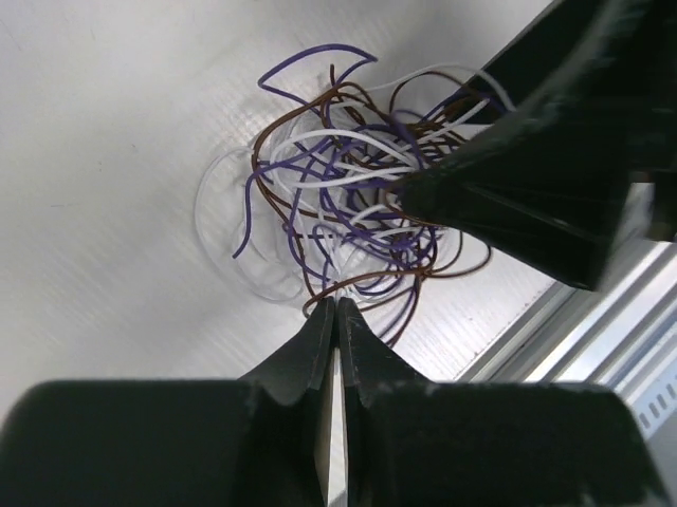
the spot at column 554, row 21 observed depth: 15cm
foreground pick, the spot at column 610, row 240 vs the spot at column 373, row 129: The spot at column 610, row 240
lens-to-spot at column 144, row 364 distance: 20cm
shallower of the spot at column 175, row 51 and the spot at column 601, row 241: The spot at column 601, row 241
